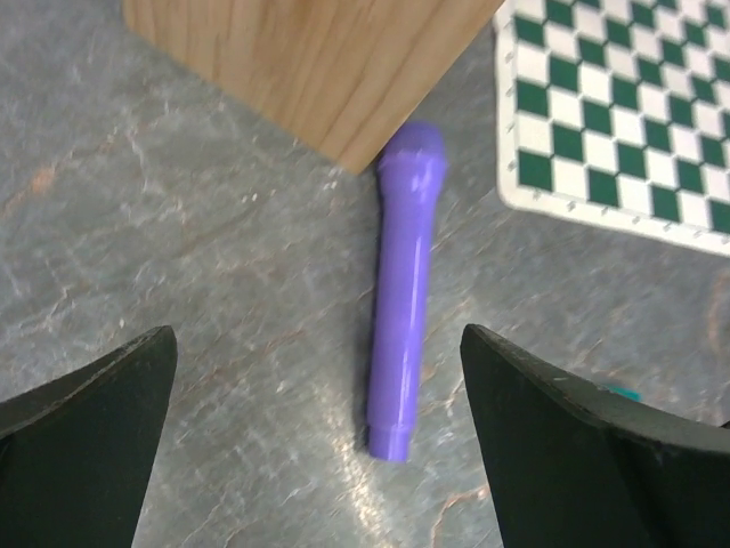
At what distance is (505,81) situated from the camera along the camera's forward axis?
0.457 metres

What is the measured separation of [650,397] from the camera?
16.84 inches

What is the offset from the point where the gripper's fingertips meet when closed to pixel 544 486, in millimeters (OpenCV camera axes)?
(49, 22, -51)

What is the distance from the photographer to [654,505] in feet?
0.221

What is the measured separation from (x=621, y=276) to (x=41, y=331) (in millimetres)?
450

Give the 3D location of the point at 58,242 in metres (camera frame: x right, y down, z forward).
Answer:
(-0.189, -0.019, 0.289)

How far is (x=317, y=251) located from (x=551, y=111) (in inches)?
10.68

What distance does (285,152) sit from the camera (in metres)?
0.360

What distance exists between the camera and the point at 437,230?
1.286ft

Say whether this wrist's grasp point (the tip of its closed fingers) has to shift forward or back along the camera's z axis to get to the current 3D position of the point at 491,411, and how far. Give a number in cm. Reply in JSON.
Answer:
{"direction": "back", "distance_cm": 2.2}

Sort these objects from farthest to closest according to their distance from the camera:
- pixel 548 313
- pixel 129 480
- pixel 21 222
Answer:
pixel 548 313 > pixel 21 222 > pixel 129 480

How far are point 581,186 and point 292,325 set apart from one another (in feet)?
0.969

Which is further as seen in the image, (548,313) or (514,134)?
(514,134)

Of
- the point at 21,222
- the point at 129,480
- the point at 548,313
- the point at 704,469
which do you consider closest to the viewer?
the point at 704,469

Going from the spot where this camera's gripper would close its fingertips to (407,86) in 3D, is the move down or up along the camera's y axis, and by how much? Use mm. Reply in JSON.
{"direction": "up", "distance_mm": 124}

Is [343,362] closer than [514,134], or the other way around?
[343,362]

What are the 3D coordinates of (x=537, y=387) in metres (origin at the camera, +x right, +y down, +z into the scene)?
(0.034, 0.022, 0.100)

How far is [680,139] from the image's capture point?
523 millimetres

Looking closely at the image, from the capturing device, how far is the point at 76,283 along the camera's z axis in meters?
0.287

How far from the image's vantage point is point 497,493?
4.85 inches

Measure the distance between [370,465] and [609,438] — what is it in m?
0.273

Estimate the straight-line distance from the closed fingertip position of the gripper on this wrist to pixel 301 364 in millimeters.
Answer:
185

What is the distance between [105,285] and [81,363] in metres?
0.049

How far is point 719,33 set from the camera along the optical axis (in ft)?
1.956

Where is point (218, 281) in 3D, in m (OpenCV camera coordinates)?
(-0.097, 0.005, 0.320)

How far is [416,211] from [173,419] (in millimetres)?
208

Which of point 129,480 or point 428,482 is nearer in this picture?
point 129,480
